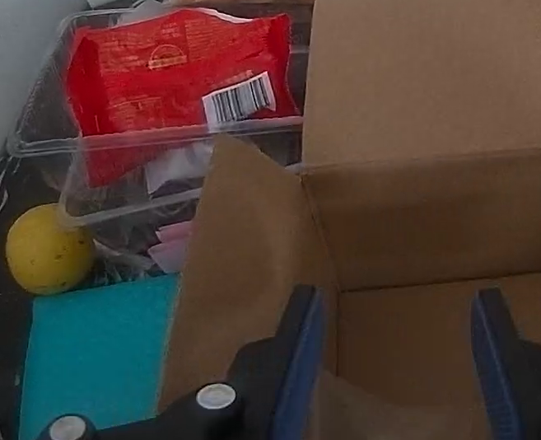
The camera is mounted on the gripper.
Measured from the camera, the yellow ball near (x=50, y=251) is 27.9 centimetres away.
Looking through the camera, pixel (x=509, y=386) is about 7.9 centimetres away.
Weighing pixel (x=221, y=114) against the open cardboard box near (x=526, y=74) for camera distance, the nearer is the open cardboard box near (x=526, y=74).
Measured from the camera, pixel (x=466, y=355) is 20.6 centimetres away.
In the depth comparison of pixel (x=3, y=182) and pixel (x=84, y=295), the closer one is pixel (x=84, y=295).
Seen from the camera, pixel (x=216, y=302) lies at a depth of 13.3 centimetres.
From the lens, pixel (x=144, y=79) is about 28.3 centimetres away.
